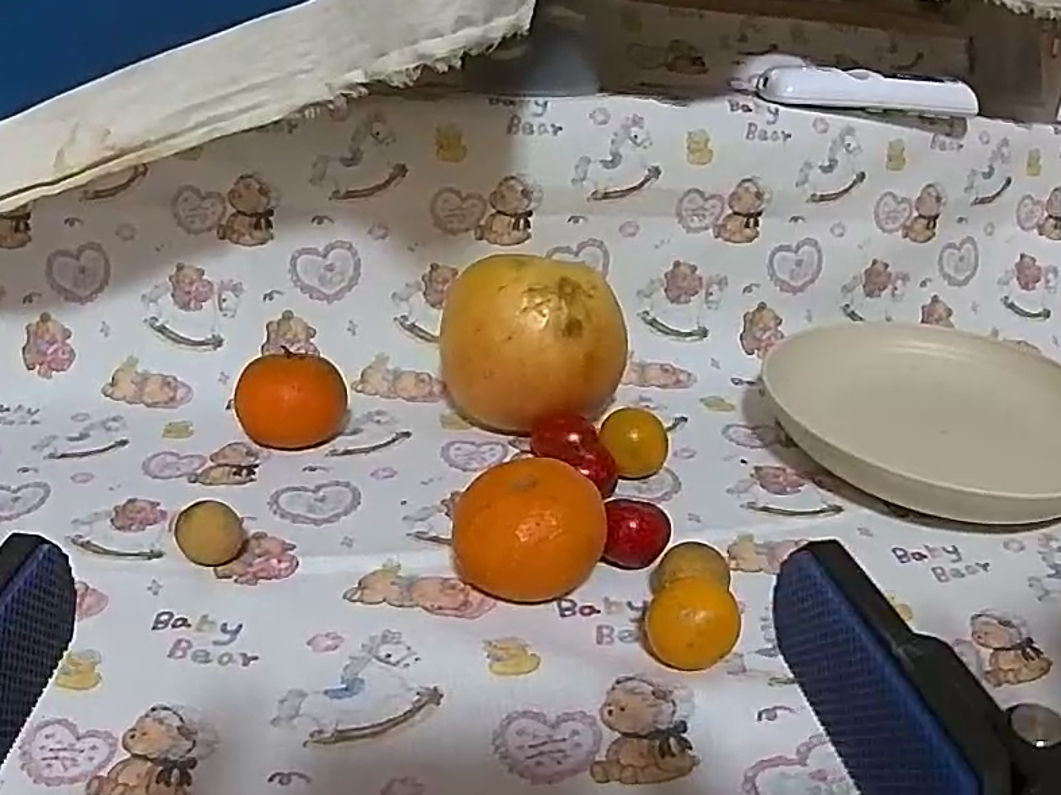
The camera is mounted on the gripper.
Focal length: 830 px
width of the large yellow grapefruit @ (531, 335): 8.4 cm.
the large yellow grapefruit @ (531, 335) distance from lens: 34.9 cm.
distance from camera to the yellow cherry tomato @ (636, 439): 32.8 cm.
